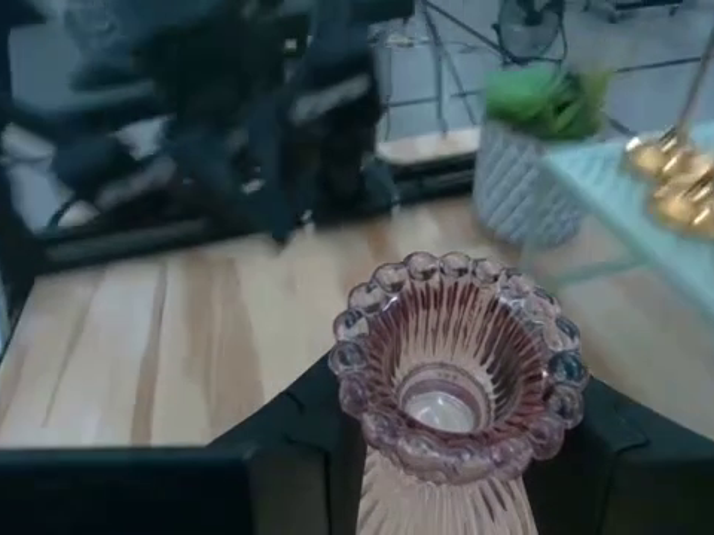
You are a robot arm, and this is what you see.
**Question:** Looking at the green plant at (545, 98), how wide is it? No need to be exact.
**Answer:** 12 cm

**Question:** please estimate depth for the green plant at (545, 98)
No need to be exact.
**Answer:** 47 cm

